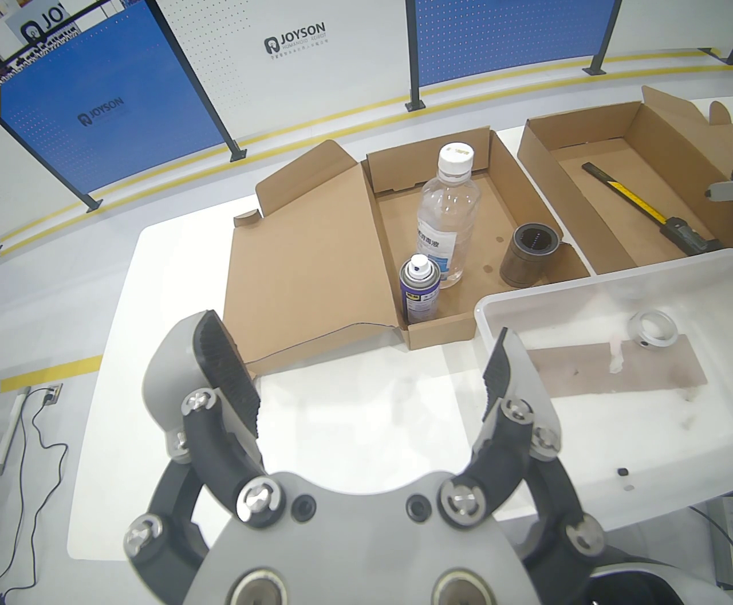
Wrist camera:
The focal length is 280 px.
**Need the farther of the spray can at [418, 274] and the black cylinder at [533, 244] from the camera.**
The black cylinder.

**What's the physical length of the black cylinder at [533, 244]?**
About 8.3 centimetres.

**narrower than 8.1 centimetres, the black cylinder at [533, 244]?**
Yes.

